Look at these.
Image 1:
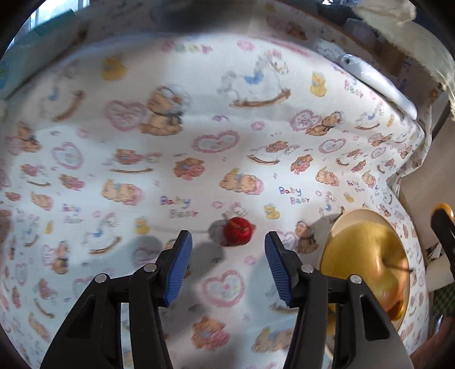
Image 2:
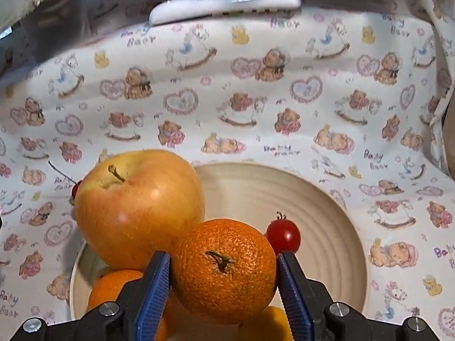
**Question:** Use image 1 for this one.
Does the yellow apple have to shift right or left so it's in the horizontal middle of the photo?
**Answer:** left

